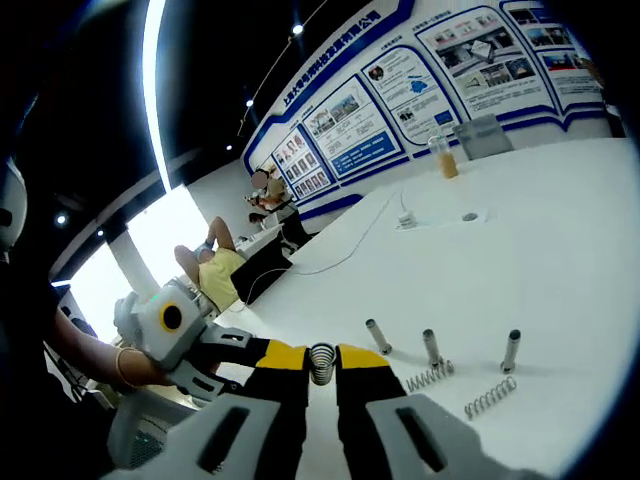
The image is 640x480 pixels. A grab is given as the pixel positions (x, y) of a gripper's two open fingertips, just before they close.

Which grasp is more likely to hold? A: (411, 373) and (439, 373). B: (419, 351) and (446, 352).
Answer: B

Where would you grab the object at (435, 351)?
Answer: [[417, 356], [448, 344]]

